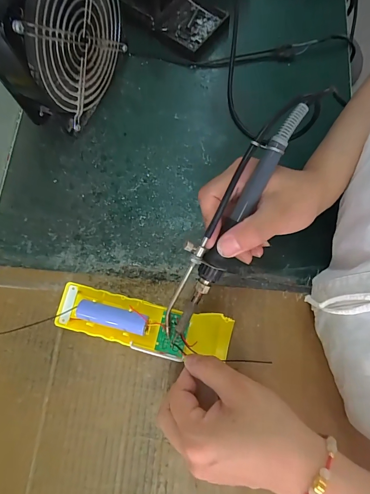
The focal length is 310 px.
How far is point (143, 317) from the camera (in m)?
0.27
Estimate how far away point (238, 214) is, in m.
0.23
